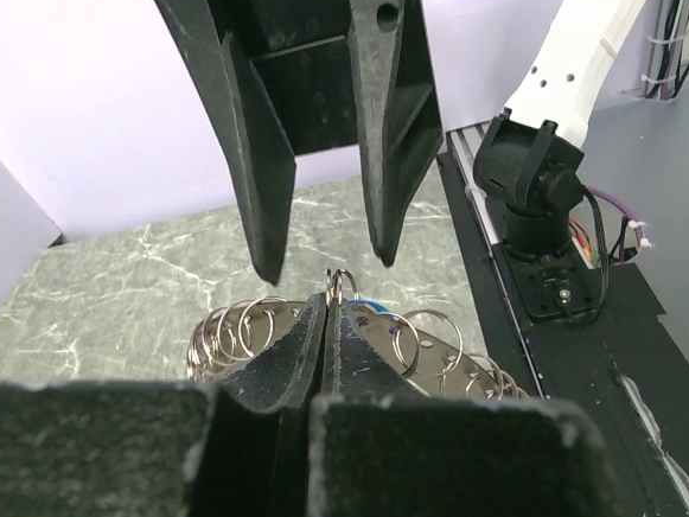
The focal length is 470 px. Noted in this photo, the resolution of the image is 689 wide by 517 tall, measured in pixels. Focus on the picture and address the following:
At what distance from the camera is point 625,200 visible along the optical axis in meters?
0.516

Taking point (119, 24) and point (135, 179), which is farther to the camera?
point (135, 179)

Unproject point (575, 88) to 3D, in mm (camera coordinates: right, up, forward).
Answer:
(190, 140, 374)

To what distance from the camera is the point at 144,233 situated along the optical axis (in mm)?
767

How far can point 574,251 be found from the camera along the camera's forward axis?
0.471 meters

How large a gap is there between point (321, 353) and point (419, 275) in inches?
17.06

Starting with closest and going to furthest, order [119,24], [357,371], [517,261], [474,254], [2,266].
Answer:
[357,371] → [517,261] → [474,254] → [119,24] → [2,266]

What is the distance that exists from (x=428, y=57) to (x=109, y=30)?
61.7 cm

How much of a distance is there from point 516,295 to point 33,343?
24.56 inches

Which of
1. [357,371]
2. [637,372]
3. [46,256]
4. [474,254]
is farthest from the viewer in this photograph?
[46,256]

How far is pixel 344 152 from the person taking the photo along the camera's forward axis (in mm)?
738

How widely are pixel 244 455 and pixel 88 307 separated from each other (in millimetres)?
710

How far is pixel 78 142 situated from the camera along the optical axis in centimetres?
73.8

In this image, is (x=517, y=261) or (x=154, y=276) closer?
(x=517, y=261)

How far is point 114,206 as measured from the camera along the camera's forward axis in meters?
0.823

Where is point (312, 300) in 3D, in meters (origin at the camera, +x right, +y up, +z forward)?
(-0.010, -0.013, 0.141)

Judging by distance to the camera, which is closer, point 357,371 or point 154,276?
point 357,371

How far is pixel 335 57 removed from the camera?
179 mm

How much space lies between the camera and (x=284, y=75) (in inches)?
7.24

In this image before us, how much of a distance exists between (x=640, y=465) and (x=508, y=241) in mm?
239

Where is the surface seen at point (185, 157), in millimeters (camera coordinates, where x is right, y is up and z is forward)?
(-258, 165, 753)

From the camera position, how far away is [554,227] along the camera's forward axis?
449 millimetres

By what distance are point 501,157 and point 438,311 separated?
164 millimetres
